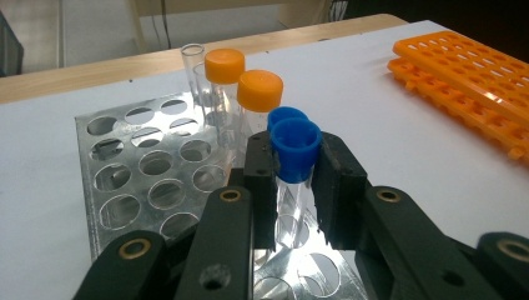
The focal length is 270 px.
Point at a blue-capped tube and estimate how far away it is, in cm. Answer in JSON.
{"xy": [296, 134], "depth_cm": 10.7}
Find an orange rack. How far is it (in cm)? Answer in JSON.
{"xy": [469, 78], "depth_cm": 31.0}
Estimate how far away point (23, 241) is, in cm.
19.0
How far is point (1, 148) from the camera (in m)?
0.247
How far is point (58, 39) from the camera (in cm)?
184.2
